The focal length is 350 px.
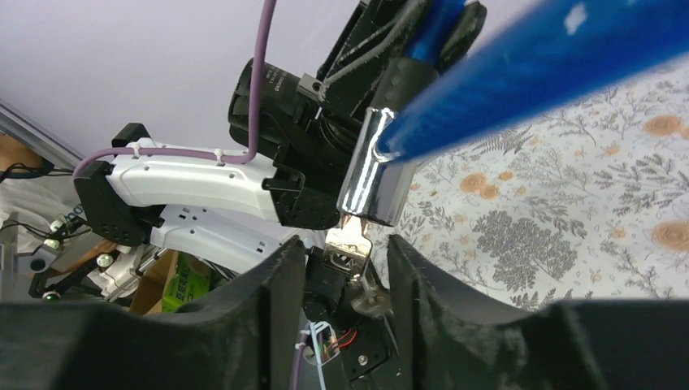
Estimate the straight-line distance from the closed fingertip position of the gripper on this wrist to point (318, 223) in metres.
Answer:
0.191

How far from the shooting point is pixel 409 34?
0.130 meters

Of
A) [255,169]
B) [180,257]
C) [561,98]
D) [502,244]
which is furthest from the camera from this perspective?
[180,257]

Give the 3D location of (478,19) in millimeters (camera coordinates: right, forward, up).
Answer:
(45, 121, 62)

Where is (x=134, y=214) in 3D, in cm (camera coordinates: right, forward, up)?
(-24.1, 39.4, -1.7)

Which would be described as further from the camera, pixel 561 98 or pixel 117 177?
pixel 117 177

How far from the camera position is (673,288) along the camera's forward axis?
36.1 centimetres

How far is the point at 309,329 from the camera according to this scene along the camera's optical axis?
2.016 feet

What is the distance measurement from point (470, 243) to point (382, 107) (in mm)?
460

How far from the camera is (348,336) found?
546 mm

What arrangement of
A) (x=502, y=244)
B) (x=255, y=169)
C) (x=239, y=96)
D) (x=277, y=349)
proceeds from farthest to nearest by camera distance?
(x=502, y=244)
(x=255, y=169)
(x=239, y=96)
(x=277, y=349)

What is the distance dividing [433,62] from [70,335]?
0.430 ft

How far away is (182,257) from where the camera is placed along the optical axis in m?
0.882

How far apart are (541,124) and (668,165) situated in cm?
20.1

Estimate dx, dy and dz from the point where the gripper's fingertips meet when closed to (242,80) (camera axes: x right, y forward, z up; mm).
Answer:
(-77, 108, 105)

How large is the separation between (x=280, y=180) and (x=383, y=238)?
36.5 centimetres

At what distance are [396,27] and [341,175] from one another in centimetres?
17.7

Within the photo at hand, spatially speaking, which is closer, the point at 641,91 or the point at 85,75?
the point at 641,91

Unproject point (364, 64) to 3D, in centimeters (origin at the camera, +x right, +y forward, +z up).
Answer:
(0.7, 15.1, 5.8)

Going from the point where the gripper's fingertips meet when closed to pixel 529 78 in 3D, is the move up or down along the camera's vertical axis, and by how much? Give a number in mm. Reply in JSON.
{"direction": "up", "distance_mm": 40}

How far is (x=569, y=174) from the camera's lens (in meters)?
0.516

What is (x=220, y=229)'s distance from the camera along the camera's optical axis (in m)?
0.442

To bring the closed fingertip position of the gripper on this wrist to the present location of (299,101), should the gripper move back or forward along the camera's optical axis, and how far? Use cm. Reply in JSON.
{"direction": "forward", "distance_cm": 11.4}

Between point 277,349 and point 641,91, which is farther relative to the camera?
point 641,91

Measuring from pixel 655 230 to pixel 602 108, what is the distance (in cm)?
24.2

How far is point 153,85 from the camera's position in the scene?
1.994ft

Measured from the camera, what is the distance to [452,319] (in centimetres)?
6.2
